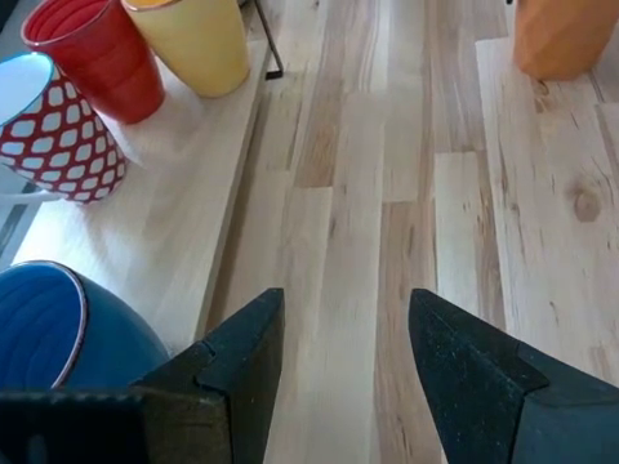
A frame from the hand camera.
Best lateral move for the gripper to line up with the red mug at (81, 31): left.
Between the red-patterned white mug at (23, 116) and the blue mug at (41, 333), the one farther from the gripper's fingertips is the red-patterned white mug.
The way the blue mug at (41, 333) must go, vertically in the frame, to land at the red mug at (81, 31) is up.
